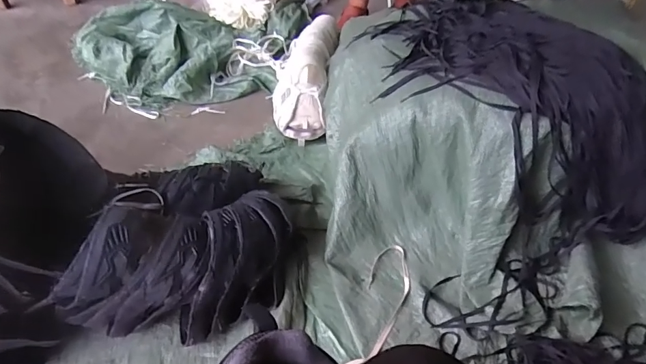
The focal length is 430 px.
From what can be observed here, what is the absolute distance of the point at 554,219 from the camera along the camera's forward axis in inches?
33.26

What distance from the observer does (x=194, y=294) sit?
70.8 cm

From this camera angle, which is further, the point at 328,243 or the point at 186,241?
the point at 328,243

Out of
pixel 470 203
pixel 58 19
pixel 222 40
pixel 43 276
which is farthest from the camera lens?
pixel 58 19

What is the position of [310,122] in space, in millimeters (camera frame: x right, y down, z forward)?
(-32, -151, 1094)

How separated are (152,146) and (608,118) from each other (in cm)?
103.6

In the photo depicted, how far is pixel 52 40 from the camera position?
1.597 meters

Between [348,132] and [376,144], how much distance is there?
71 mm

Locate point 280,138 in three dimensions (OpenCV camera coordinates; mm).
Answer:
(-113, -114, 1140)

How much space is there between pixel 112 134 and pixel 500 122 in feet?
3.245

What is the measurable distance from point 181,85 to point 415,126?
30.30 inches

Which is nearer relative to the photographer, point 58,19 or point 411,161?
point 411,161

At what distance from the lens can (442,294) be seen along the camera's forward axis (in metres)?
0.835

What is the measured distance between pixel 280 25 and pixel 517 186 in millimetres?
1113

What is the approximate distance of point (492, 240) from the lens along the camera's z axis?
2.617 ft

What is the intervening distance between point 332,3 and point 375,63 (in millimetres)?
1175

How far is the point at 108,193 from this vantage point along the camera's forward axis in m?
0.764

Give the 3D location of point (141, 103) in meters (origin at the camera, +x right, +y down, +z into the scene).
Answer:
(-0.535, -0.230, 1.276)

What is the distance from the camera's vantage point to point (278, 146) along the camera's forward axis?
1.125 metres

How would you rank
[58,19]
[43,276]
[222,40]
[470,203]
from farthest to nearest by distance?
[58,19]
[222,40]
[470,203]
[43,276]

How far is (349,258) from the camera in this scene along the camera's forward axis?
2.897 feet

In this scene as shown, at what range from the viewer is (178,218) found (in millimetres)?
724

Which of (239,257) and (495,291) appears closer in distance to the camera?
(239,257)
